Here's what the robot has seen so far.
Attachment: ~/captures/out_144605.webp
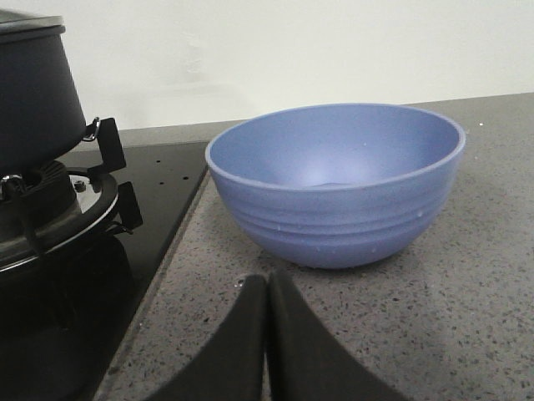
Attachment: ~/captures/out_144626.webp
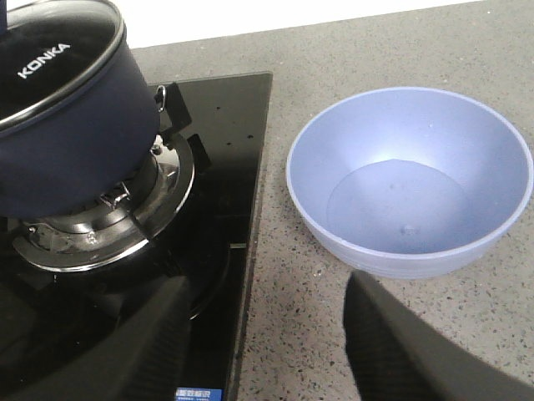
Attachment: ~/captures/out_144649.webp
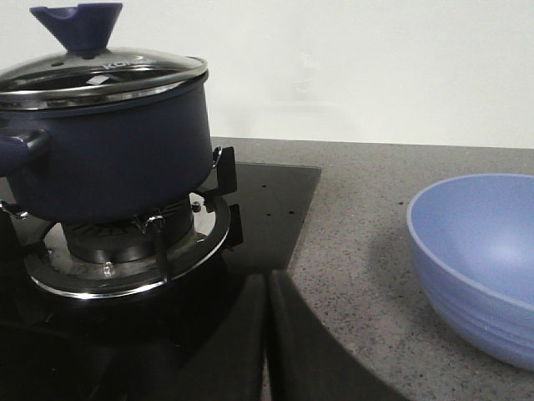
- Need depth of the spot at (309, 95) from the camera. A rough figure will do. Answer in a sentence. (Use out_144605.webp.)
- Its depth is about 58 centimeters.
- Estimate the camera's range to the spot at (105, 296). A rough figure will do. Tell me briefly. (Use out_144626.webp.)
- Somewhere near 32 centimeters.
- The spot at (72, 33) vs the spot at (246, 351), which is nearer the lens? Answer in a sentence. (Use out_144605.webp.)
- That would be the spot at (246, 351).
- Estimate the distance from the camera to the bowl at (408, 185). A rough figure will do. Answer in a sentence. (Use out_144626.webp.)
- That's 33 centimeters.
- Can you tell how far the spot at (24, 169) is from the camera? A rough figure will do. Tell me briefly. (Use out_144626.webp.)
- Depth: 26 centimeters.
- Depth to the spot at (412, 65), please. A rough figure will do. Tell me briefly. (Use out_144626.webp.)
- 44 centimeters.
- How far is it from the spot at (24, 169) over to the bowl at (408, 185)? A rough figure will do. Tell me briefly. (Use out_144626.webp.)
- Just about 28 centimeters.
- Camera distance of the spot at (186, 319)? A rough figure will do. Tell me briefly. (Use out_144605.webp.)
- Roughly 22 centimeters from the viewpoint.
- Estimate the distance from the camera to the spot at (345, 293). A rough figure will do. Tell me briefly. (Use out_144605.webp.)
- Around 23 centimeters.
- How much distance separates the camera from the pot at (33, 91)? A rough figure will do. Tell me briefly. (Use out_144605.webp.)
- 27 centimeters, roughly.
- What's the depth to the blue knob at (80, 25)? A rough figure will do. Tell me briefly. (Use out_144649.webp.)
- Depth: 28 centimeters.
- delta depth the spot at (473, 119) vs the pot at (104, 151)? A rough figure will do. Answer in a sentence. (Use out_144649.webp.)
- That's about 28 centimeters.
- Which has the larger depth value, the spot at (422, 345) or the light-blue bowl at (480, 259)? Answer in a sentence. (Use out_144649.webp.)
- The light-blue bowl at (480, 259) is farther.
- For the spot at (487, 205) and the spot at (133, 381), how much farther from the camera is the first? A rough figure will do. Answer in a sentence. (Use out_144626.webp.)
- Depth difference is 21 centimeters.
